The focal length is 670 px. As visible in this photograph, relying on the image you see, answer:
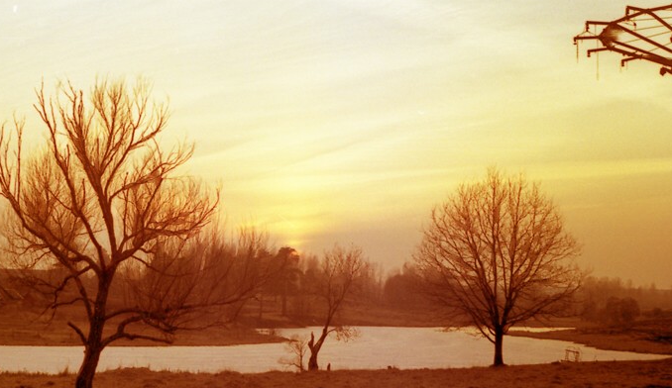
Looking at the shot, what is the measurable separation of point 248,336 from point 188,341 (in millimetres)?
5704

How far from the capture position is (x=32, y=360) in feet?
124

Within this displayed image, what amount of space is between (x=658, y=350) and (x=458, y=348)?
586 inches

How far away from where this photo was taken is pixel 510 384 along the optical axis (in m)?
20.3

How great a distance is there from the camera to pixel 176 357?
142 ft

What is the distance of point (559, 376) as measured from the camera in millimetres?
22121

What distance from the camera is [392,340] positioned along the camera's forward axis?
6023 cm

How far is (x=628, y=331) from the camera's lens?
66.0 meters

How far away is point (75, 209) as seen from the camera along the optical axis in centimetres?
1527

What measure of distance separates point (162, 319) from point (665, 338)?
54081mm

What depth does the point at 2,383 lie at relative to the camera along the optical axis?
1991 cm

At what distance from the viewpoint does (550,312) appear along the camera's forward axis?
28.8 meters

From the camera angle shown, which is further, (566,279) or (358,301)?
(358,301)

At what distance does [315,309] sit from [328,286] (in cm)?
3641

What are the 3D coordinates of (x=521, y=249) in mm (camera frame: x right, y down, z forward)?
(7660, 2314, 27675)

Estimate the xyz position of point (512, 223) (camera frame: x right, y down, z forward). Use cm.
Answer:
(738, 122, 2802)

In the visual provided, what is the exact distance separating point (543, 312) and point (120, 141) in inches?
779

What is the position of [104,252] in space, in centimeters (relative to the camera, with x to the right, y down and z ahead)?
(-553, 141, 1580)

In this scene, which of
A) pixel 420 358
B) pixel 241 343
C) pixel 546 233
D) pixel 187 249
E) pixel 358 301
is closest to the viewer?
pixel 187 249

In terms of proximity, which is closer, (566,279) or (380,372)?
(380,372)

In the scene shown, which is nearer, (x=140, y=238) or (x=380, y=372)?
(x=140, y=238)

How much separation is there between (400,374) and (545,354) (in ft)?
95.2

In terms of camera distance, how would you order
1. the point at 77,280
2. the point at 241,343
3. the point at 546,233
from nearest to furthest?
the point at 77,280
the point at 546,233
the point at 241,343
